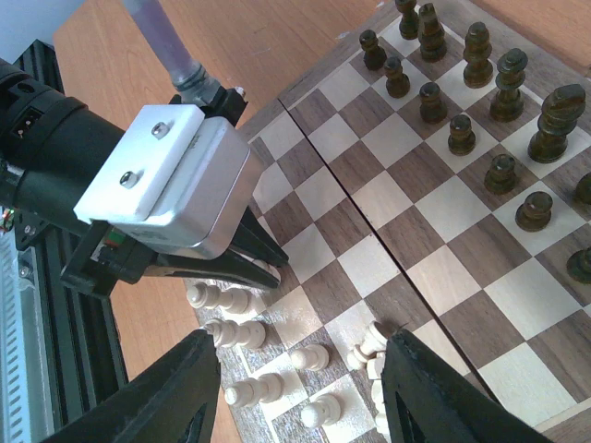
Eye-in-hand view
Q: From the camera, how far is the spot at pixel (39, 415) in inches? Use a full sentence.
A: The spot at pixel (39, 415) lies at roughly 13.8 inches from the camera.
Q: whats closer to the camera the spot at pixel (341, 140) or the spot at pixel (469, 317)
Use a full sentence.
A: Between the spot at pixel (341, 140) and the spot at pixel (469, 317), the one more in the foreground is the spot at pixel (469, 317).
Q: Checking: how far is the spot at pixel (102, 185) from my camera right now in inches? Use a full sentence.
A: Along the camera's viewing axis, the spot at pixel (102, 185) is 4.6 inches out.
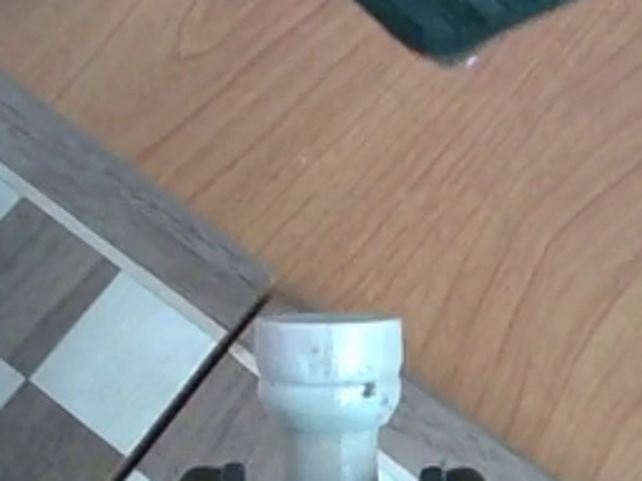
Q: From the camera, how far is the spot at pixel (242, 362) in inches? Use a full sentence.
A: The spot at pixel (242, 362) lies at roughly 8.5 inches from the camera.
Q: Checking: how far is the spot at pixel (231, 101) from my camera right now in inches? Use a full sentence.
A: Along the camera's viewing axis, the spot at pixel (231, 101) is 10.4 inches out.
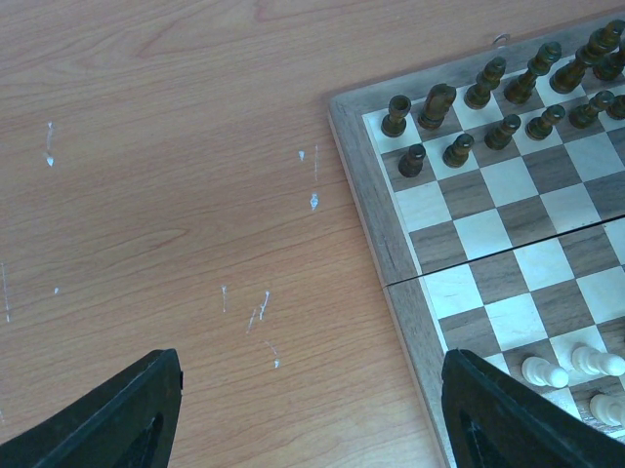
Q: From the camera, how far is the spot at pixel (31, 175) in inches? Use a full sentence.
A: The spot at pixel (31, 175) lies at roughly 12.1 inches from the camera.
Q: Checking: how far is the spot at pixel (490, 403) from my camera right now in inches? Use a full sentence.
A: Along the camera's viewing axis, the spot at pixel (490, 403) is 2.7 inches out.
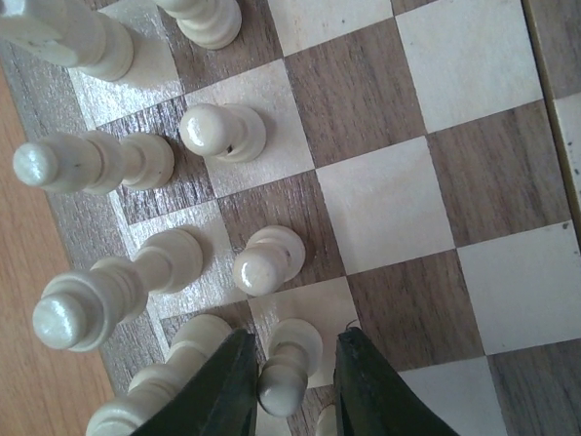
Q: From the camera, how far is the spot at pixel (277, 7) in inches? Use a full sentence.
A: The spot at pixel (277, 7) lies at roughly 3.9 inches from the camera.
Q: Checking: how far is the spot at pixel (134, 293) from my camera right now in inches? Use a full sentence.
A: Along the camera's viewing axis, the spot at pixel (134, 293) is 3.2 inches out.
